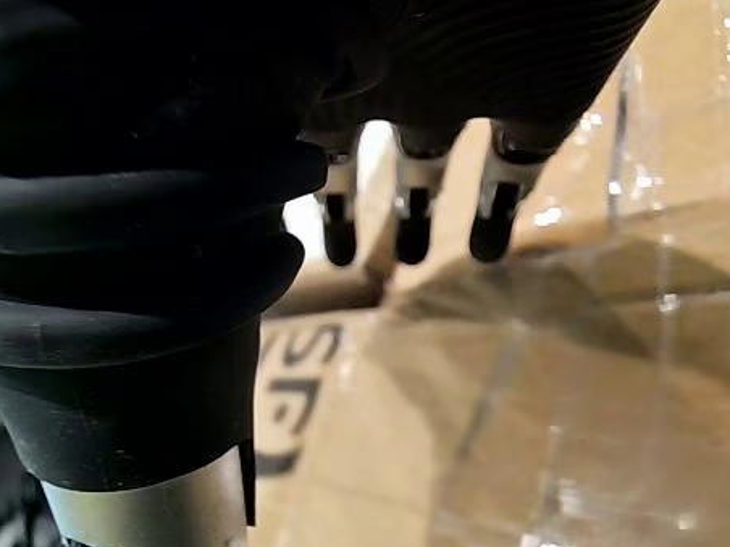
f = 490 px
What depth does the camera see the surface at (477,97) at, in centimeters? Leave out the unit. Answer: 11.4
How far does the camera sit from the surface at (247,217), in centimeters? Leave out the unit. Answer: 6.1
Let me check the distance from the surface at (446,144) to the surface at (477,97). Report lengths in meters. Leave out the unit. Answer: 0.039
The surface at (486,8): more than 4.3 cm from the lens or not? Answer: Yes.
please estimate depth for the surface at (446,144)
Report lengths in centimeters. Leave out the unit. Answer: 15.3
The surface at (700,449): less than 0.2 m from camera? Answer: Yes.
